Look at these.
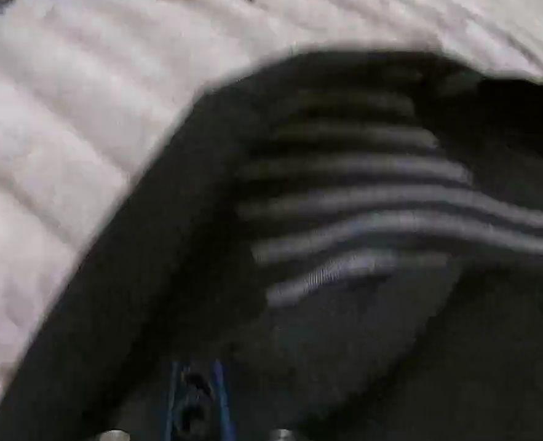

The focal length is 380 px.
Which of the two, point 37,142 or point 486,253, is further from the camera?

point 486,253

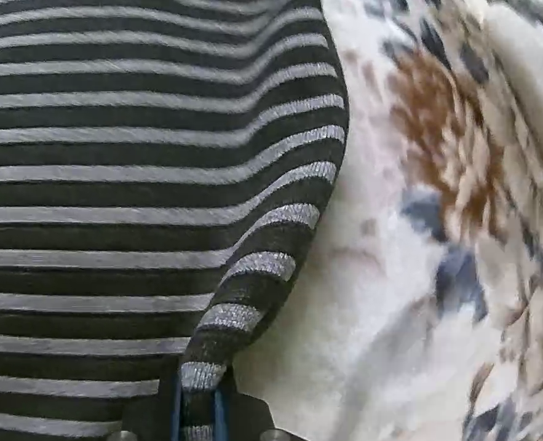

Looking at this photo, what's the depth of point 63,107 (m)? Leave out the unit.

0.156

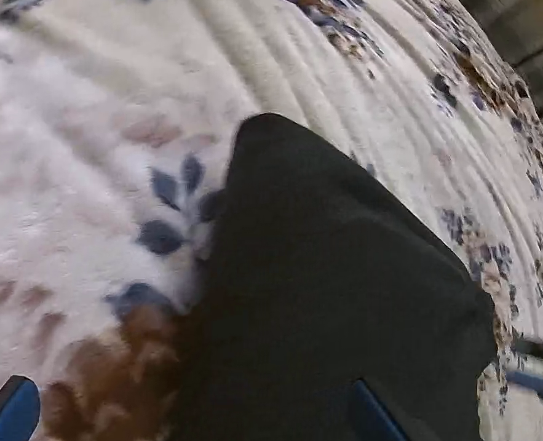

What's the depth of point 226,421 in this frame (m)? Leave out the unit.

0.151

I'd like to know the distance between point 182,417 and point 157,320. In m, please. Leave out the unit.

0.048

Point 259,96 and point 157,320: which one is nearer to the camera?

point 157,320

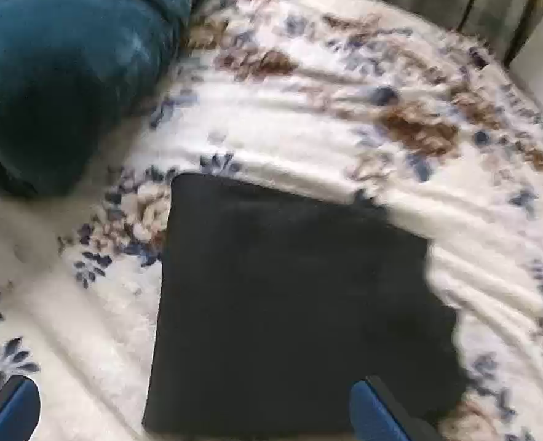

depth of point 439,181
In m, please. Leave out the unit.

0.522

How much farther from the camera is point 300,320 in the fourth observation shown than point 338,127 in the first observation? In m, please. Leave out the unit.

0.158

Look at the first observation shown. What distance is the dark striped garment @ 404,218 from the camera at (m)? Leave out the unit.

0.174

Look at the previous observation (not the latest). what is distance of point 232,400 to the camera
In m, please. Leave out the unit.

0.157

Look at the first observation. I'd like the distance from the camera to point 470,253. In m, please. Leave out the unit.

0.178

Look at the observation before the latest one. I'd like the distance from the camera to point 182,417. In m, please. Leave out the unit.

0.151

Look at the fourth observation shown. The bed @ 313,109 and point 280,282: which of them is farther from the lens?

bed @ 313,109

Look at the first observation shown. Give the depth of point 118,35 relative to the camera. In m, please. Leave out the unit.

0.184

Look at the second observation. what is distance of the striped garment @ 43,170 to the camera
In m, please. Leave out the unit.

0.147

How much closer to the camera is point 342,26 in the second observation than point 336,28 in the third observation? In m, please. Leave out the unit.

0.131

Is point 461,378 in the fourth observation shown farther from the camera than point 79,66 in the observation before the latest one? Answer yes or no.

yes

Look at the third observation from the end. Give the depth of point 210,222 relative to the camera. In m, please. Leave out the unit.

0.173

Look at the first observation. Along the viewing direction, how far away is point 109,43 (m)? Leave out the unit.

0.181

